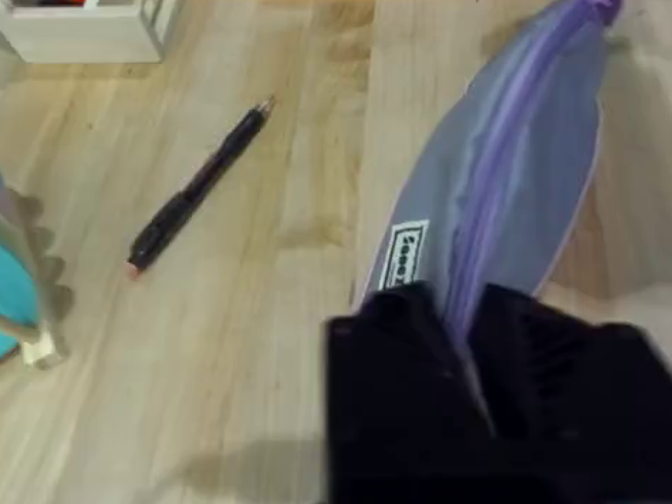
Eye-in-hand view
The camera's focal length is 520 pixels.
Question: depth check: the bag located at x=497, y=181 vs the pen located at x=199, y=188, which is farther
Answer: the pen

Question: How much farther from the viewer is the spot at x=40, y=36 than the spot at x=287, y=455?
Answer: 11.9 cm

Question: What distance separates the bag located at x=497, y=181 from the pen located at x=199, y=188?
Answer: 19.3 cm

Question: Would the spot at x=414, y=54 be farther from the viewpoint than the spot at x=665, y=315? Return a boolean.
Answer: true

